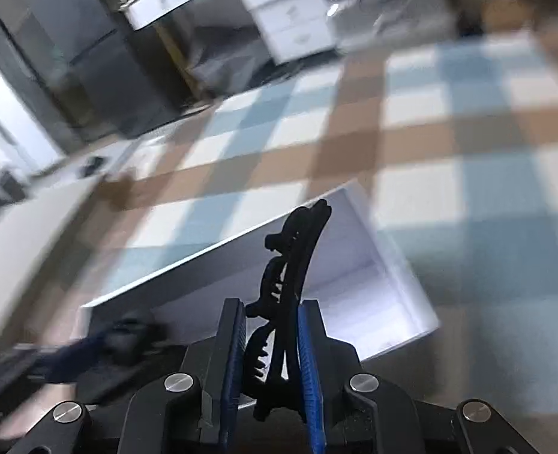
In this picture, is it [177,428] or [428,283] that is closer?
[177,428]

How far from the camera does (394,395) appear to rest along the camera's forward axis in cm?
7.2

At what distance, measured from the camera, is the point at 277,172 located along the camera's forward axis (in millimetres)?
348

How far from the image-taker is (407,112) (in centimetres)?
33.0

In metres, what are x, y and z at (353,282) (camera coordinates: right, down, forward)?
(0.043, 0.033, 0.213)

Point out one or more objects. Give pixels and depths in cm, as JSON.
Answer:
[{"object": "slim hair clip", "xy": [292, 260], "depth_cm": 13.0}]

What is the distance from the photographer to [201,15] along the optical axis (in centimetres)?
194.8

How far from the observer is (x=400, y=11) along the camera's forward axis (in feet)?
3.631

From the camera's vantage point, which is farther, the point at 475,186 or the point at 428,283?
the point at 475,186

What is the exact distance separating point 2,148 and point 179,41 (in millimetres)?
2006

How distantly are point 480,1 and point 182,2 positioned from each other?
52.25 inches

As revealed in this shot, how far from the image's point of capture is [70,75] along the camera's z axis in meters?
2.025

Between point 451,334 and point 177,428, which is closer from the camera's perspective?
point 177,428

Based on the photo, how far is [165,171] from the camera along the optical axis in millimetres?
464

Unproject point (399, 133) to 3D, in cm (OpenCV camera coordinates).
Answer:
(10.8, -8.4, 31.3)

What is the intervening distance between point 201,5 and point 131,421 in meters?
2.334

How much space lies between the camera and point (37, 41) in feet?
6.008

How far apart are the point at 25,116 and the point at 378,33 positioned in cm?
262.8
